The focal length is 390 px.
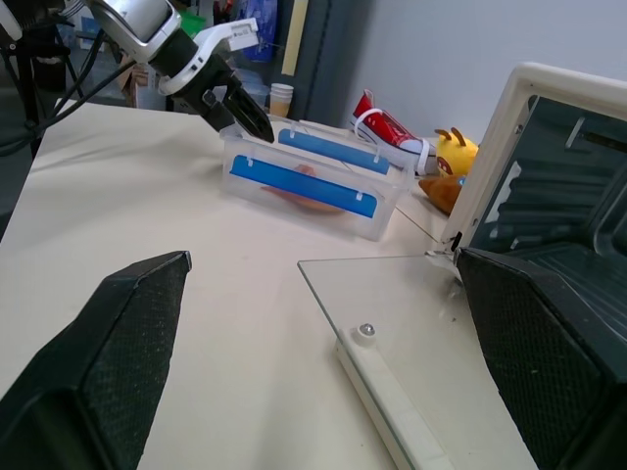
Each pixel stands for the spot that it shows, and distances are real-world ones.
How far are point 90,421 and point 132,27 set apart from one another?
35.4cm

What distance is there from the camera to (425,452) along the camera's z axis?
180 millimetres

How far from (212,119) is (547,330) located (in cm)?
38.8

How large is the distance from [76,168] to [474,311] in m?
0.426

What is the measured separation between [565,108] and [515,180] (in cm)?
6.2

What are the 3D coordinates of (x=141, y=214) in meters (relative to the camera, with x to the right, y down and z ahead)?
(-0.152, -0.017, 0.352)

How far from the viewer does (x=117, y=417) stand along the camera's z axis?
6.2 centimetres

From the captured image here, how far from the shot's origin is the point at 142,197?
1.247ft

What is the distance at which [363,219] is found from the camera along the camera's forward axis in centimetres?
38.8

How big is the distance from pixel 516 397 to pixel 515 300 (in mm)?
19

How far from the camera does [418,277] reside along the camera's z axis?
1.155 ft

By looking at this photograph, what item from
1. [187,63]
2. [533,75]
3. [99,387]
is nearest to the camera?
[99,387]

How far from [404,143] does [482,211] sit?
343mm

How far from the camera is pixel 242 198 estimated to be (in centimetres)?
42.1

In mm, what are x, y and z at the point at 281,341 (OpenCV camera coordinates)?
(-18, 70, 251)

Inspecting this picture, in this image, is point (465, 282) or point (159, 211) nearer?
point (465, 282)

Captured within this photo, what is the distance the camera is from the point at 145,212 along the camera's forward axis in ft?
1.169

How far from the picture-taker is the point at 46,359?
0.057m

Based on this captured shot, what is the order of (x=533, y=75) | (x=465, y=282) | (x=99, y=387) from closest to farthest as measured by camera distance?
(x=99, y=387) → (x=465, y=282) → (x=533, y=75)

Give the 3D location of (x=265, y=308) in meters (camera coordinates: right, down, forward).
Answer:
(-0.030, 0.054, 0.275)

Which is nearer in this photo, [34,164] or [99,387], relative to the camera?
[99,387]

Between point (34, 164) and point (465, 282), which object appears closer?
point (465, 282)

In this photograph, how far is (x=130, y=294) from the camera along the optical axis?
7.0 cm
